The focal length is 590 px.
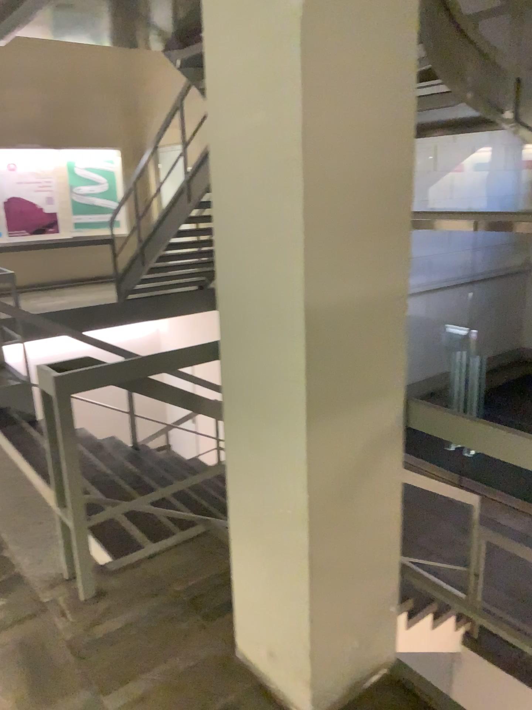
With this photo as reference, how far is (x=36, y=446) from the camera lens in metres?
3.95

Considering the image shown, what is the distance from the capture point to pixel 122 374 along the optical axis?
216cm

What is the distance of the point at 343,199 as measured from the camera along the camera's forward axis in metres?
1.40

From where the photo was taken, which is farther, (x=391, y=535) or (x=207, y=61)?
(x=391, y=535)

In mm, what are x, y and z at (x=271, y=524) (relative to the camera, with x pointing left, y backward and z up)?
(-18, -1614, -484)

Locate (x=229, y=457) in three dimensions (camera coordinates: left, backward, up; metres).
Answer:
(0.10, -1.71, -0.32)

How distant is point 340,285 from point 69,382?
1126 millimetres

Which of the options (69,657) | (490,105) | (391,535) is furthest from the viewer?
(490,105)

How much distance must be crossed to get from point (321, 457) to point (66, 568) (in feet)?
4.43

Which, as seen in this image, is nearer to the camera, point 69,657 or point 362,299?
point 362,299

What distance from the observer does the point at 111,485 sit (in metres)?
3.90

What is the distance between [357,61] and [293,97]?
0.17 meters

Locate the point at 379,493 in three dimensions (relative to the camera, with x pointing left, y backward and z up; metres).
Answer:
(-0.32, -1.67, -0.41)

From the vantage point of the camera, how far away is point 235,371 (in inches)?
64.0

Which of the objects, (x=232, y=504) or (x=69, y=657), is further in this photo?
(x=69, y=657)

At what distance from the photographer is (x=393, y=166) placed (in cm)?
141

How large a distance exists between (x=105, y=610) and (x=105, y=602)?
46 mm

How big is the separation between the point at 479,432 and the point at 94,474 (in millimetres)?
3064

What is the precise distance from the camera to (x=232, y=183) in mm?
1490

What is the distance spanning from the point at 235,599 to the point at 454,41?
129 inches

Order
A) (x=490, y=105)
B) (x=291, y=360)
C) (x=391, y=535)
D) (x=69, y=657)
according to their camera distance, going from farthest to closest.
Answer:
(x=490, y=105)
(x=69, y=657)
(x=391, y=535)
(x=291, y=360)

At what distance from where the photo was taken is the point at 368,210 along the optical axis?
1431 millimetres

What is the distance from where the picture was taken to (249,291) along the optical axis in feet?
4.97
